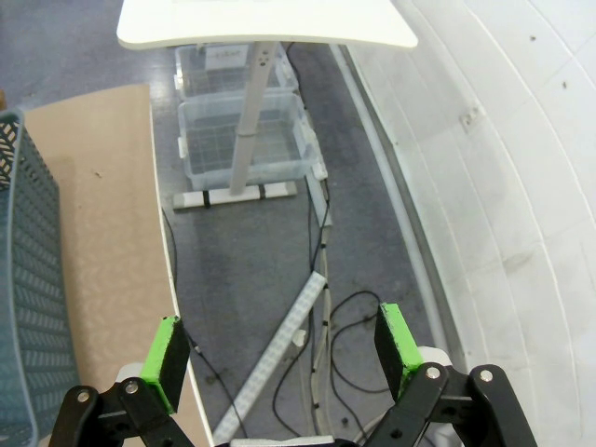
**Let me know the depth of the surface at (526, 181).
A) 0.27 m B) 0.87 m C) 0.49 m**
B) 0.87 m

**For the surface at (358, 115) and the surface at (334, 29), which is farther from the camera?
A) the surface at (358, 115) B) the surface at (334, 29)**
A) the surface at (358, 115)

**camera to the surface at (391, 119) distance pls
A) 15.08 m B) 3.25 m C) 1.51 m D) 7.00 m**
C) 1.51 m

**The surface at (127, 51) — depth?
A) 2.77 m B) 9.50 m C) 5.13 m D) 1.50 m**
D) 1.50 m

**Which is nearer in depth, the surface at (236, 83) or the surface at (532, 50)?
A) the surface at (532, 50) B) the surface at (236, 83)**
A) the surface at (532, 50)

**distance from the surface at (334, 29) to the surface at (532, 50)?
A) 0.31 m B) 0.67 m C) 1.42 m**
B) 0.67 m

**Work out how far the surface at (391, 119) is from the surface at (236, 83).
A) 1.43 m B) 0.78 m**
B) 0.78 m

